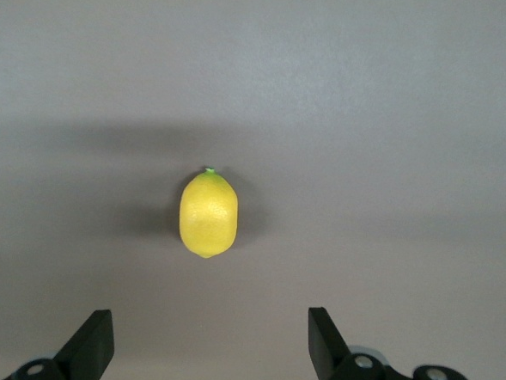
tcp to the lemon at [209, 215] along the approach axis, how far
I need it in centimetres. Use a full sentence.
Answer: The remaining forward travel before the fingers are even with the lemon at [209, 215] is 15.9 cm.
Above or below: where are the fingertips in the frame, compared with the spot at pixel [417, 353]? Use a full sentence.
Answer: In the frame, the fingertips are above the spot at pixel [417, 353].
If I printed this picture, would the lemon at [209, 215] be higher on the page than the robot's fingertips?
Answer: Yep.
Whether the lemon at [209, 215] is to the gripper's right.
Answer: Nope
